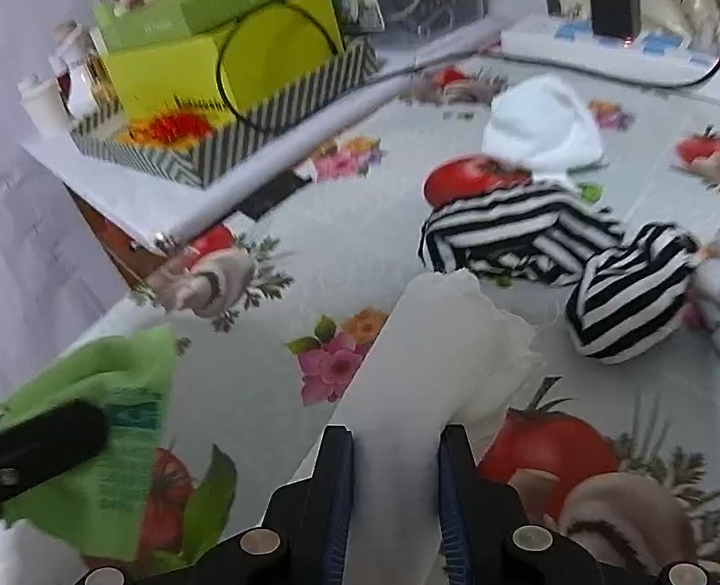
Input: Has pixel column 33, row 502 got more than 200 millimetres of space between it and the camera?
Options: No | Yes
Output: No
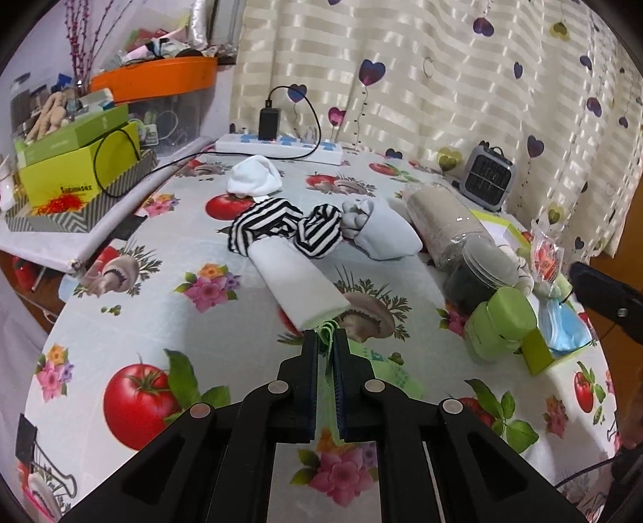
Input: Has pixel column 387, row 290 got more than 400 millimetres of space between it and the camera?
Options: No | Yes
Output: No
